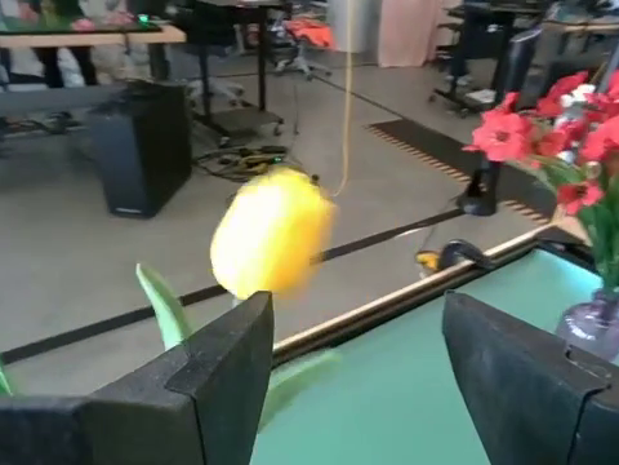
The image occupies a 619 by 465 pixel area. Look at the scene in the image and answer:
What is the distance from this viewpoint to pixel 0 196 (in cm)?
242.7

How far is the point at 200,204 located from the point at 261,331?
2443 mm

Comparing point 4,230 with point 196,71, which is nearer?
point 4,230

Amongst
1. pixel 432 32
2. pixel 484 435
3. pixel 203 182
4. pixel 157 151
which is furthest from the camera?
pixel 432 32

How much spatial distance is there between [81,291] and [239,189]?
43.82 inches

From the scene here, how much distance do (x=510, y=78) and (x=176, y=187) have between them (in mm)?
1981

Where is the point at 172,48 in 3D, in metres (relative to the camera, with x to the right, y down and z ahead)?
(-0.864, -1.160, 2.663)

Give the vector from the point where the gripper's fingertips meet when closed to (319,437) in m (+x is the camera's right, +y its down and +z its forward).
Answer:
(-0.004, 0.179, 0.295)

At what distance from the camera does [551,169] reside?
33.7 cm

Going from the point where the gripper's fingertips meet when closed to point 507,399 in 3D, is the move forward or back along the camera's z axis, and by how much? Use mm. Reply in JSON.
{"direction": "back", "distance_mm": 34}

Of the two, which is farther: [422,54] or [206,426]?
[422,54]

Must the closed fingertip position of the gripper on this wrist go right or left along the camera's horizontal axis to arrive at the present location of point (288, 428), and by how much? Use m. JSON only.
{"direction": "left", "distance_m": 0.035}

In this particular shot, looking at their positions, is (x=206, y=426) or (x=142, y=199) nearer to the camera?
(x=206, y=426)

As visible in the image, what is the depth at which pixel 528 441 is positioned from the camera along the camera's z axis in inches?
2.73

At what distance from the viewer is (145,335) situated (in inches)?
63.05

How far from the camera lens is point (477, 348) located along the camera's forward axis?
3.37 inches

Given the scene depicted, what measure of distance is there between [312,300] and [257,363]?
1749 millimetres

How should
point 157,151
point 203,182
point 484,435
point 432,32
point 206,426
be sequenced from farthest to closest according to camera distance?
1. point 432,32
2. point 203,182
3. point 157,151
4. point 484,435
5. point 206,426

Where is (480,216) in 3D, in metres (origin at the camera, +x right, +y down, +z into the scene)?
(1.035, -0.097, 2.488)

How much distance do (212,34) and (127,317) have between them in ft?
7.085

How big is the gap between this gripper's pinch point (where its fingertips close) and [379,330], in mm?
434

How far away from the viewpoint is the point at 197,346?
0.243ft

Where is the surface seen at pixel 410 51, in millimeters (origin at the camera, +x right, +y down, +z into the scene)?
(1356, -2419, 5533)

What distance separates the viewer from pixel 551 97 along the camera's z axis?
361 mm

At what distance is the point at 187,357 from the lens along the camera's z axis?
70 mm

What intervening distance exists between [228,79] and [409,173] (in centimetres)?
226.7

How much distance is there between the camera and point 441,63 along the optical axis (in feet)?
18.733
